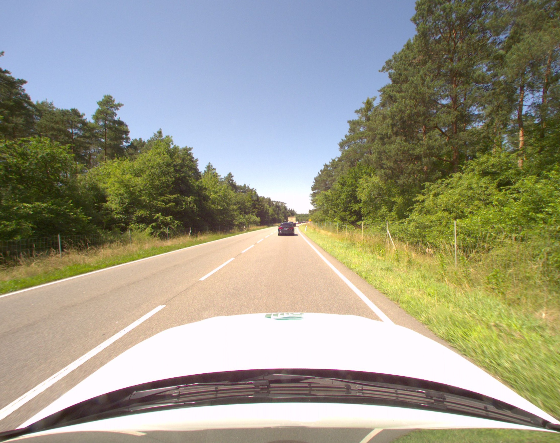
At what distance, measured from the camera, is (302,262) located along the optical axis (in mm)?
9205

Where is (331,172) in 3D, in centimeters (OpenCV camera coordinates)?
(1708, -1596, 7927)

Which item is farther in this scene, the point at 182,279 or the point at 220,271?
the point at 220,271

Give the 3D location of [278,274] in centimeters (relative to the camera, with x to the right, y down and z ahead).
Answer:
(-2, 153, 716)

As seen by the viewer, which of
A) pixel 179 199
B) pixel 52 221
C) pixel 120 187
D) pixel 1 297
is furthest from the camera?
pixel 179 199

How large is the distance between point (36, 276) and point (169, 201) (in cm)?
2106

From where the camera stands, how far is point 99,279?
6.86 m

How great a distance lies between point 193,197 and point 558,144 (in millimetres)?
32809

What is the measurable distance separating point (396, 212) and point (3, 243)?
25.9 metres

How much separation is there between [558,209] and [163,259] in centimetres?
1409

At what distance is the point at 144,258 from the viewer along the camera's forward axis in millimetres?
11007

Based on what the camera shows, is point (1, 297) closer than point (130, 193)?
Yes

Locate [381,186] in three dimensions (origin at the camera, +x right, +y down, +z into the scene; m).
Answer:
(9.99, -3.38, 23.61)

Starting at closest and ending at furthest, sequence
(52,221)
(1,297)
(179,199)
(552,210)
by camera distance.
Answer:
1. (1,297)
2. (552,210)
3. (52,221)
4. (179,199)

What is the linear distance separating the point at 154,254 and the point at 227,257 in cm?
403

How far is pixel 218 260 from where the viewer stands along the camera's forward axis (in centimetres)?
999

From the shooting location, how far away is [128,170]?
2685cm

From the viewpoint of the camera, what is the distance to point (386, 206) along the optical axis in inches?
892

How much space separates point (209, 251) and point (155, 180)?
1848 cm

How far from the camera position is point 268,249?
1386 cm

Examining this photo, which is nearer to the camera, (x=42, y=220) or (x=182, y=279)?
(x=182, y=279)

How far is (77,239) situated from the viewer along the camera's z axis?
1729 centimetres

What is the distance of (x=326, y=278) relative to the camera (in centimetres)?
648
